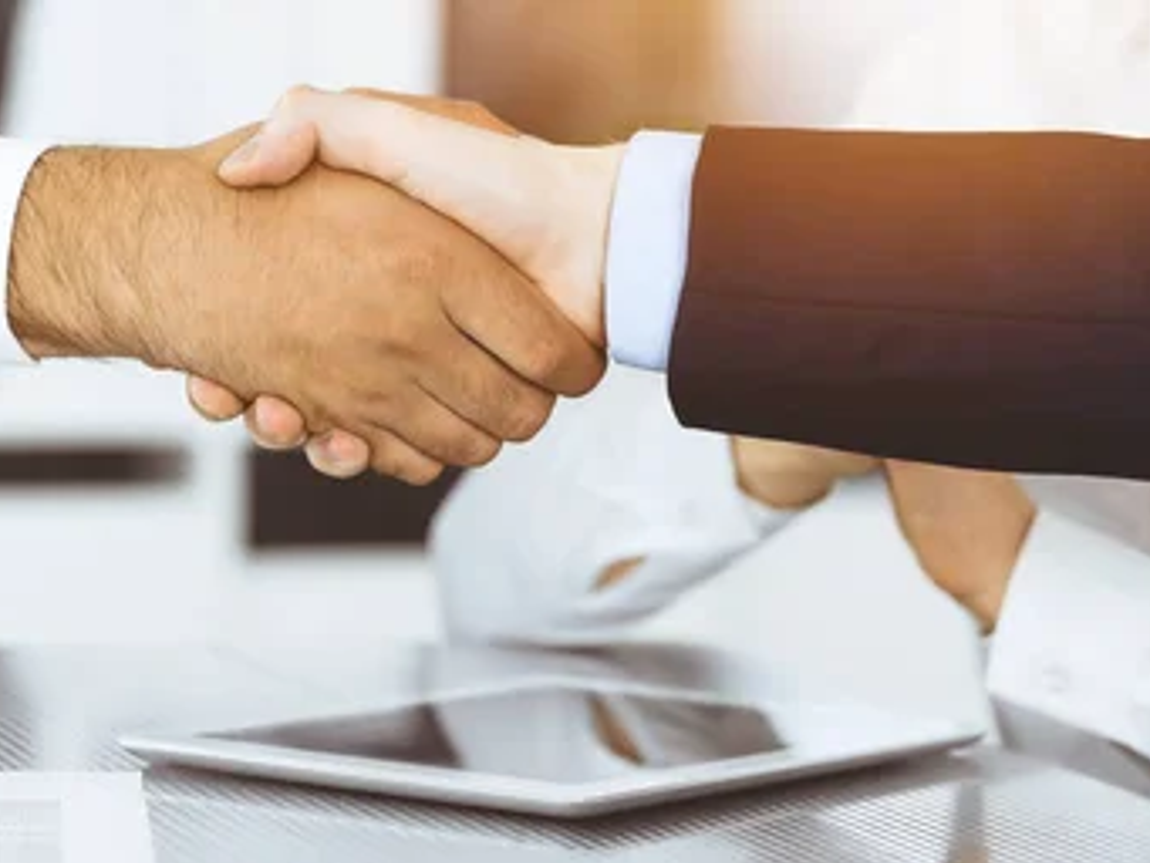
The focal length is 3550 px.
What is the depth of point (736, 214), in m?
1.20
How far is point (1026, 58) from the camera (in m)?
1.55
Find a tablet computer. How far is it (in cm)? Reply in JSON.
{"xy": [561, 746], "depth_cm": 117.9}
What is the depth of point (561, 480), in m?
1.60
